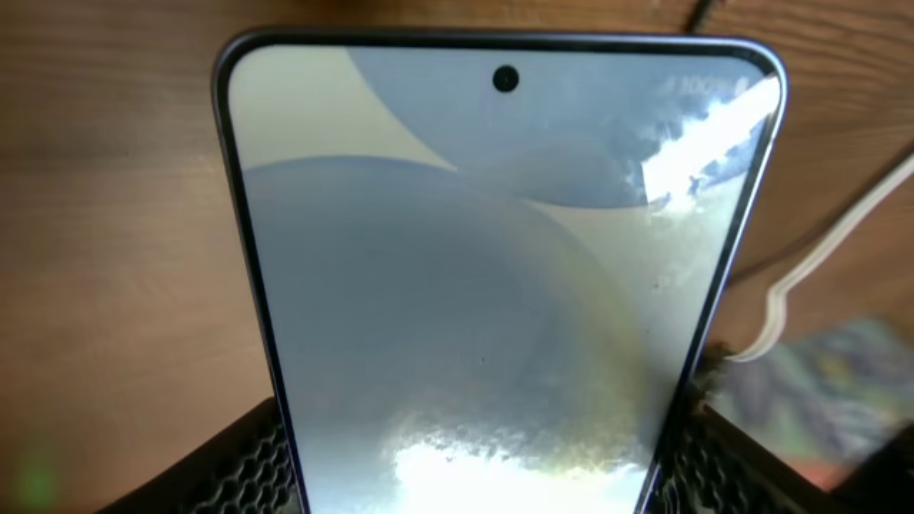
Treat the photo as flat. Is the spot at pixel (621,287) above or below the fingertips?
above

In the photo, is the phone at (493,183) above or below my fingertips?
above

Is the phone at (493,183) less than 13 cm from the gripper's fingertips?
yes

